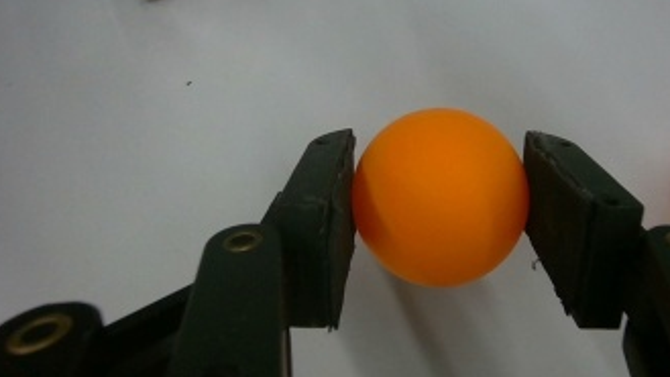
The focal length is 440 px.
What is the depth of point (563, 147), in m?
0.09
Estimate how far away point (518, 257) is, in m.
0.13
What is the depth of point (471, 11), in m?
0.16
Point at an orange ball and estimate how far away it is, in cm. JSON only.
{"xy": [440, 196], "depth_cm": 7.3}
